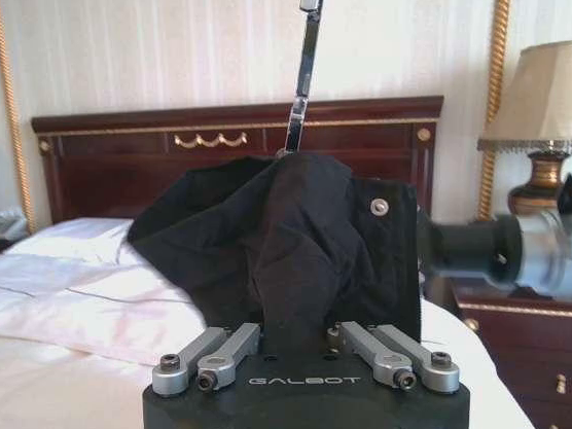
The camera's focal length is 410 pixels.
Which has the larger depth value, point (548, 82) or point (283, 120)?
point (283, 120)

distance point (131, 208) and point (279, 22)
Around 1.13 m, point to point.

Do you think point (560, 123) or point (98, 418) is closer to the camera?
point (98, 418)

Depth reading at point (279, 22)?
1.73 m from the camera.

Quick one: depth of point (80, 245)?
The depth is 1.67 m.

For this image, determine the depth of point (131, 208).
Close to 2.03 m.

Roughly how far is point (98, 418) from point (560, 123) in the actual scene?
1.40 m or so.

